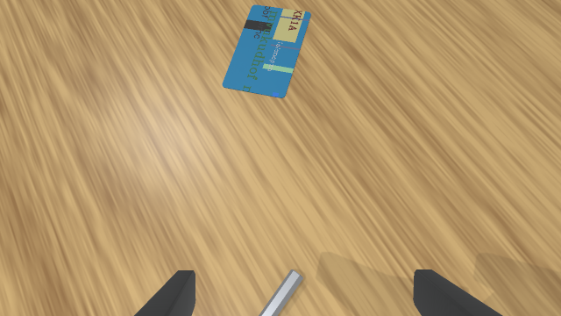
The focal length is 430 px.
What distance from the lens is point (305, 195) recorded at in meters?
0.30

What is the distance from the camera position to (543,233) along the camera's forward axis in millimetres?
273

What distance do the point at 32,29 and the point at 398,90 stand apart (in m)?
0.34

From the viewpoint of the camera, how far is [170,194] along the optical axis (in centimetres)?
31.7

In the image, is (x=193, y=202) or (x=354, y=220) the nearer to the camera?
(x=354, y=220)

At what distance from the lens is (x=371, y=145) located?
12.25 inches

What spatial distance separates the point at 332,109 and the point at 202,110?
0.10 meters

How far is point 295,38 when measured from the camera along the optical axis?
356 mm

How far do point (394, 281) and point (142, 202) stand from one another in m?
0.19

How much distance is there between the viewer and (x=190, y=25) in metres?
0.38

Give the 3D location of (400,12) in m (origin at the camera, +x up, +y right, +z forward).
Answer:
(0.120, 0.099, 0.353)

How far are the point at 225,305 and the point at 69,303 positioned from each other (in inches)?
4.38

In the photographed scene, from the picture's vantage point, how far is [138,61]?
1.213 feet

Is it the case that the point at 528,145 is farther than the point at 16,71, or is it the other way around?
the point at 16,71

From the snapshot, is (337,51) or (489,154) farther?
(337,51)

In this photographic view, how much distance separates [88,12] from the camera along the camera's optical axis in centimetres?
40.0

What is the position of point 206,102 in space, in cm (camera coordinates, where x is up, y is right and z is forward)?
(4.5, -6.0, 34.4)

